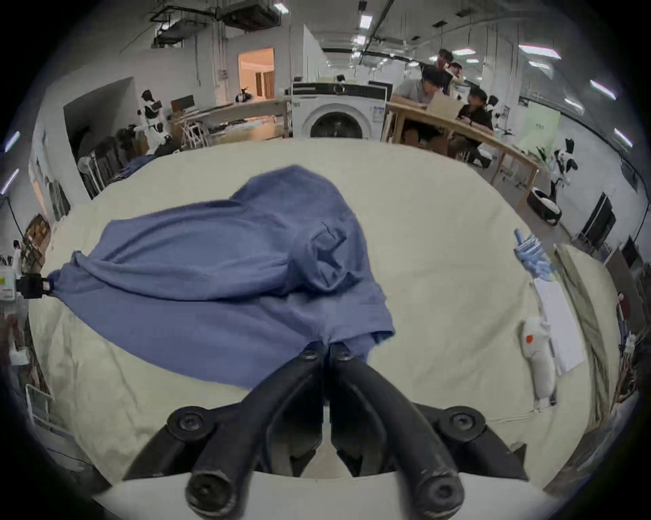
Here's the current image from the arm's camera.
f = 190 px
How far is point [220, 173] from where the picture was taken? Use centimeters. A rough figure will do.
47
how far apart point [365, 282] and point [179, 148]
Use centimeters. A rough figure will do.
420
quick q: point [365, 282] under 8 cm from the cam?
no
